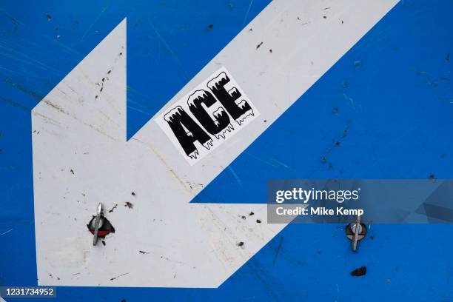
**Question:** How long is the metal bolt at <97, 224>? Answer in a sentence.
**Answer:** At its longest, the metal bolt at <97, 224> measures roughly 5.0 centimetres.

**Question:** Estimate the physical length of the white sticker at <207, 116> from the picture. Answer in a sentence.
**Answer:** Taking its longest dimension, the white sticker at <207, 116> measures about 10.2 centimetres.

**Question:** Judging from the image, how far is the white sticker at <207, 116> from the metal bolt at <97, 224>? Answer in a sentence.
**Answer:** The distance of the white sticker at <207, 116> from the metal bolt at <97, 224> is about 18.1 centimetres.

